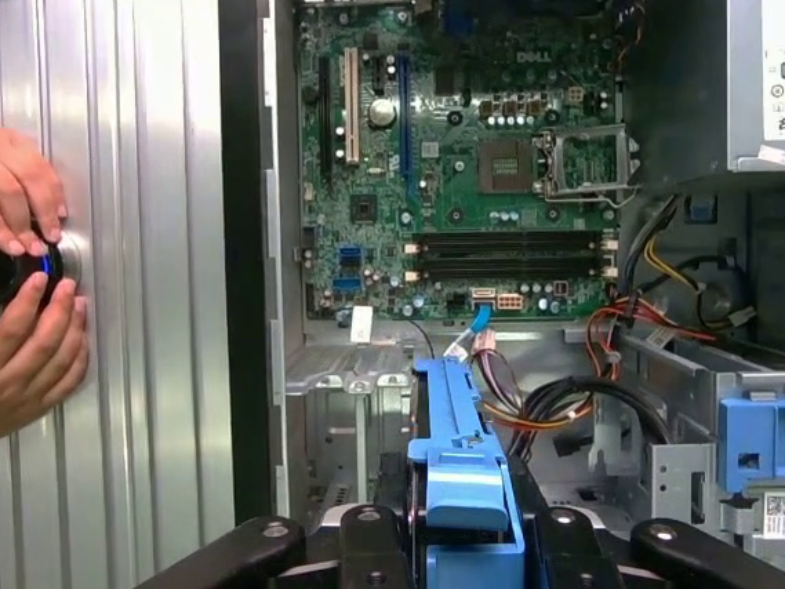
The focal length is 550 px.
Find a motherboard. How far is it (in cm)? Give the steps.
Pixel: (465, 160)
Edge pixels: (302, 162), (628, 162)
Size in the image = 628 − 302 = 326 px
Real size ≈ 24.6 cm
Distance from the camera = focal length × real size ÷ size in the image = 550 × 24.6 ÷ 326 = 41.5 cm
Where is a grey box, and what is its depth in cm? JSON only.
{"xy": [698, 101], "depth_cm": 30.9}
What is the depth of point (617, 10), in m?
0.41
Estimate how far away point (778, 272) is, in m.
0.39
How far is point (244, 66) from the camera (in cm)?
26.8
